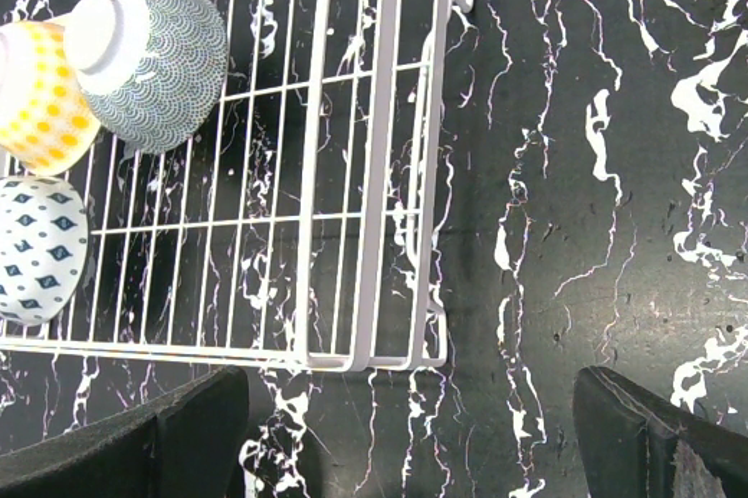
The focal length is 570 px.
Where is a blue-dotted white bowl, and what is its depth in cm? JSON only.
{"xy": [147, 51], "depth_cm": 34.2}
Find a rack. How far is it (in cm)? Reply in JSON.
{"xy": [269, 245], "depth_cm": 39.9}
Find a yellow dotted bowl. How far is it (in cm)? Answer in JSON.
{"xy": [35, 112], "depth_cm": 39.7}
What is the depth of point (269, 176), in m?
0.409
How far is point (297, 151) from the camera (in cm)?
40.0
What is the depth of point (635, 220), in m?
0.303
